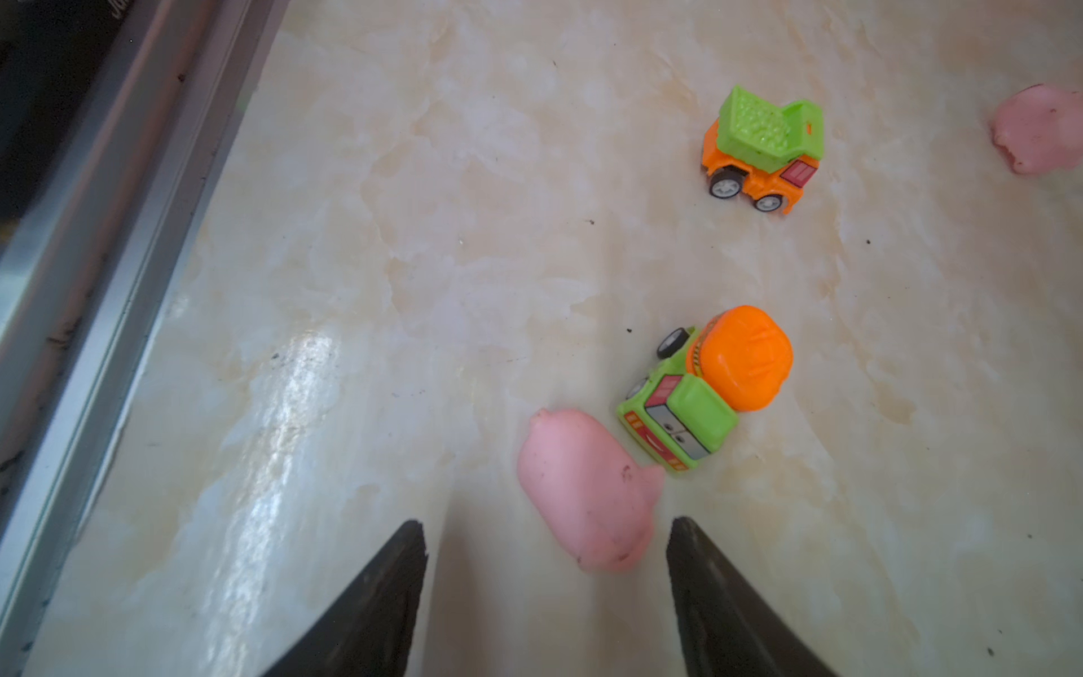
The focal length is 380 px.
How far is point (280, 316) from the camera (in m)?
0.120
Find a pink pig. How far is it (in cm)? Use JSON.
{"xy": [592, 495], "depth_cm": 10.0}
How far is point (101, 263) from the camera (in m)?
0.122
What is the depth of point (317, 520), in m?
0.108
